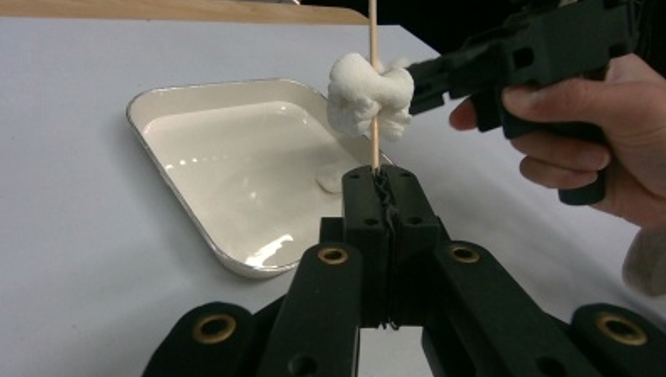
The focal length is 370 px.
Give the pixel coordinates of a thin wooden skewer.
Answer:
[372,26]

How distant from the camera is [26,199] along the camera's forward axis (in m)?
0.178

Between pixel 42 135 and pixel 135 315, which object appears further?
pixel 42 135

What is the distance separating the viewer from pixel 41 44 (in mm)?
260

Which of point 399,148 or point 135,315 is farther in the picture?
point 399,148

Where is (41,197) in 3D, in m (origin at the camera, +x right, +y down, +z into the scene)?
(-0.143, 0.005, 0.181)

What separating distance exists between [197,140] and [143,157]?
36 mm

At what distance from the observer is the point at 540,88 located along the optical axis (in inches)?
6.69

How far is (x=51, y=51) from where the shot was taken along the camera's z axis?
0.258 m

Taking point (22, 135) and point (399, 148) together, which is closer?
point (22, 135)

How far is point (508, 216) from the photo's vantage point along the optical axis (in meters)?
0.312

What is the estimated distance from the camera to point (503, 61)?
15.6 cm

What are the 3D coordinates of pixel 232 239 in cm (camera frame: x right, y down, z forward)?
(-5.4, 2.8, 20.0)

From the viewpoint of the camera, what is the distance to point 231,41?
0.358 m

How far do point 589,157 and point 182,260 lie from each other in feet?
0.723

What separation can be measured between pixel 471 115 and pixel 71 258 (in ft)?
0.722

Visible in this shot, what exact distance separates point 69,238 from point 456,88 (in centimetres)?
19.7

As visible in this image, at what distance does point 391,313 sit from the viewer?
0.081 m
